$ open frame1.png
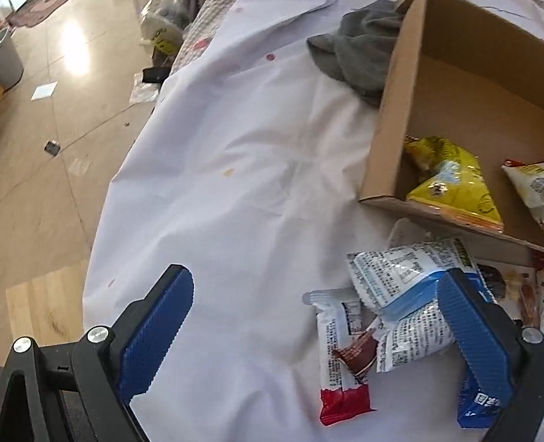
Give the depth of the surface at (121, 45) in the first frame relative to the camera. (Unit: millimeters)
Measured from the camera, the surface at (121, 45) in the first frame is 1031 mm away.

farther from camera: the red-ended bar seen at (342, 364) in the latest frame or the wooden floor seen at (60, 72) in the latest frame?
Of the red-ended bar seen at (342, 364) in the latest frame and the wooden floor seen at (60, 72) in the latest frame, the camera is farther from the wooden floor.

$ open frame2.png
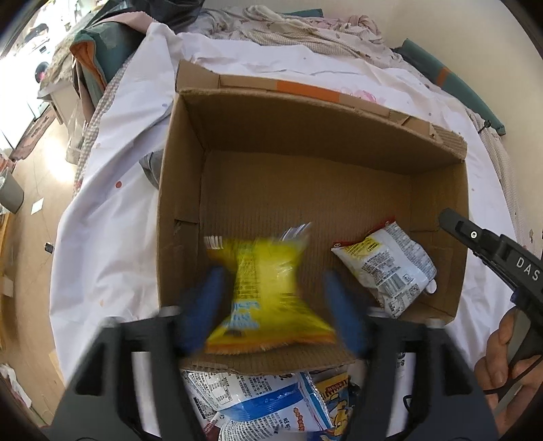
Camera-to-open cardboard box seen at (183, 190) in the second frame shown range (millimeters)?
The distance from the camera to the open cardboard box seen at (183, 190) in the second frame shown comes out to 144 mm.

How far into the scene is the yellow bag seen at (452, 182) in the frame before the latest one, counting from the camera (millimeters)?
The camera sees the yellow bag seen at (452, 182) in the frame before the latest one at a depth of 204 mm.

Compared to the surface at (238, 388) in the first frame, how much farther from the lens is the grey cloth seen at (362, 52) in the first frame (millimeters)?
How much farther the grey cloth seen at (362, 52) in the first frame is than the surface at (238, 388) in the first frame from the camera: 101 mm.

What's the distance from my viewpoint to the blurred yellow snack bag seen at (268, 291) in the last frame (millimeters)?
Relative to the camera, the blurred yellow snack bag seen at (268, 291) in the last frame sits at a depth of 150 mm.

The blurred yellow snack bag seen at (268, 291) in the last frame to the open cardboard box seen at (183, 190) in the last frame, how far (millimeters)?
Taking depth into account, the blurred yellow snack bag seen at (268, 291) in the last frame and the open cardboard box seen at (183, 190) in the last frame are 99 mm apart.

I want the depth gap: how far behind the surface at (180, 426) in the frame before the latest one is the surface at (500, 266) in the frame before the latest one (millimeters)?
The camera's distance to the surface at (500, 266) in the frame before the latest one is greater than its distance to the surface at (180, 426) in the frame before the latest one by 74 mm.

